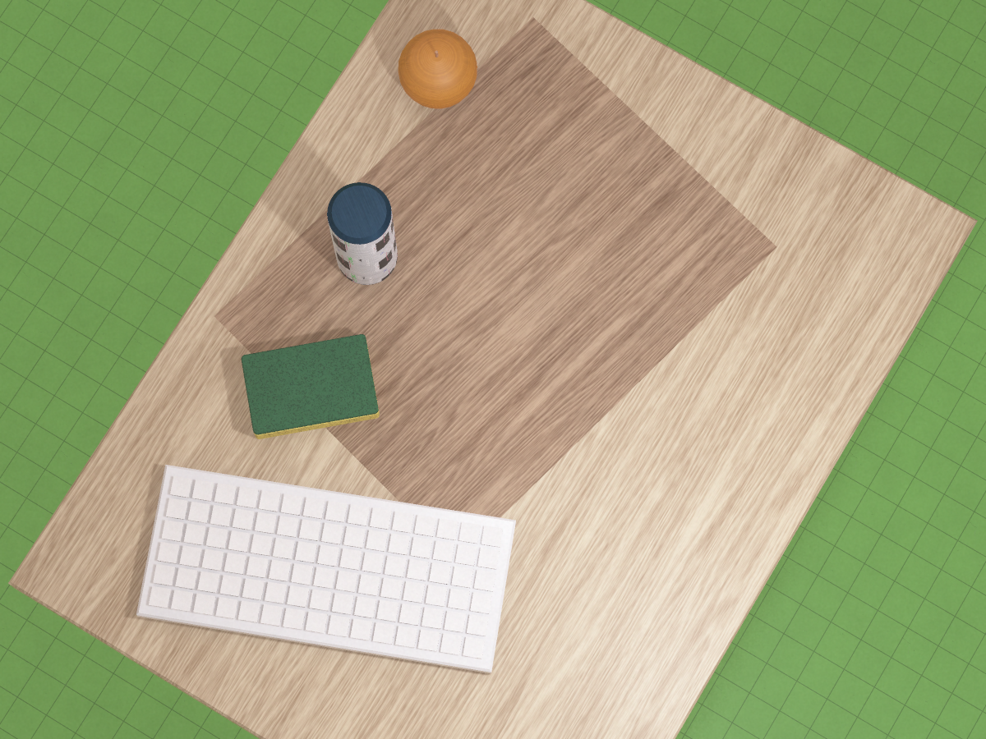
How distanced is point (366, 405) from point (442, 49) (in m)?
0.314

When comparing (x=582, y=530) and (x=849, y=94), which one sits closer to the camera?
(x=582, y=530)

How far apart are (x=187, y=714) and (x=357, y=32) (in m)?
0.845

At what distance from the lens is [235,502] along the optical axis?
7.090ft

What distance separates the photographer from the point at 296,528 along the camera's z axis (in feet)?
7.063

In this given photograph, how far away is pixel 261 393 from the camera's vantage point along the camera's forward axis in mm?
2171

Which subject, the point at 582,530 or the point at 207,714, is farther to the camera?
the point at 207,714

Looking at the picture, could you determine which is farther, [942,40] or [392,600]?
[942,40]

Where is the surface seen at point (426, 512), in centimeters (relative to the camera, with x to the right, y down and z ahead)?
(-5.6, 12.1, 215.9)

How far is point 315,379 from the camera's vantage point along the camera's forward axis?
2.174m

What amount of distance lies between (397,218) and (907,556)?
3.209 feet

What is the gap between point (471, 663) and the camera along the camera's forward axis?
2129 mm

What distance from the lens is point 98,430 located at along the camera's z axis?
2.991 m

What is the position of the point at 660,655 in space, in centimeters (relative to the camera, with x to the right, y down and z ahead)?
(14.0, 24.0, 214.4)

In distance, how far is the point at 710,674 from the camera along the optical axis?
214.1 centimetres

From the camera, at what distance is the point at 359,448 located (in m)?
2.186

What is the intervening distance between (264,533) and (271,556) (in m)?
0.020
